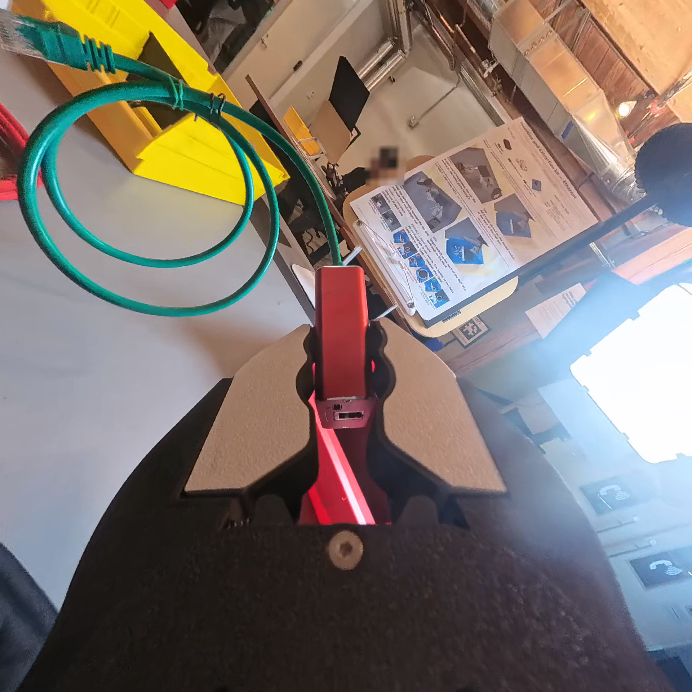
How far back from the lens is the spot at (222, 430)? Give it in cm. 7.6 centimetres, roughly.
How far back from the lens is the spot at (594, 657)? Give it in cm. 3.9 centimetres, roughly.
How far back from the lens is the spot at (656, 275)? Give it in cm. 215.4 centimetres, roughly.
How far back from the lens is the spot at (40, 204)? Give it in cm. 21.9 centimetres, roughly.
How far back from the lens is the spot at (630, 608)? Give it in cm. 395.3 centimetres, roughly.
How far back from the lens is the spot at (483, 52)? Give it in cm. 325.7 centimetres, roughly.
How far off is the spot at (679, 347) from the spot at (630, 608)? Give it in cm. ~606.5 centimetres
